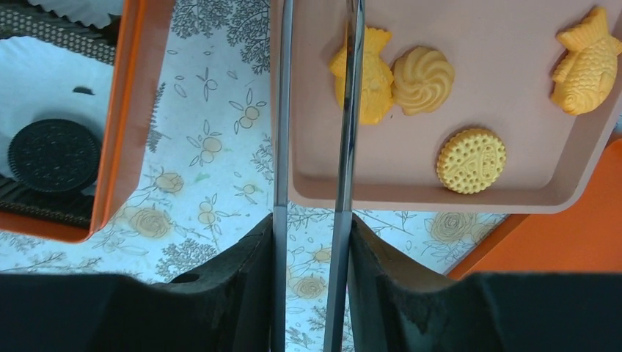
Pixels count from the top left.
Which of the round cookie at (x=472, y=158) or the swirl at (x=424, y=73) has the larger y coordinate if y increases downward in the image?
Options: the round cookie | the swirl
the round cookie
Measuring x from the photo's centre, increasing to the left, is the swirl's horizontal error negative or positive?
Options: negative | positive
negative
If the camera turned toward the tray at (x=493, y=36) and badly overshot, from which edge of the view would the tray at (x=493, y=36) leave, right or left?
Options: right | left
left
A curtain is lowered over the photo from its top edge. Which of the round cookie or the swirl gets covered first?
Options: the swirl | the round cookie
the swirl
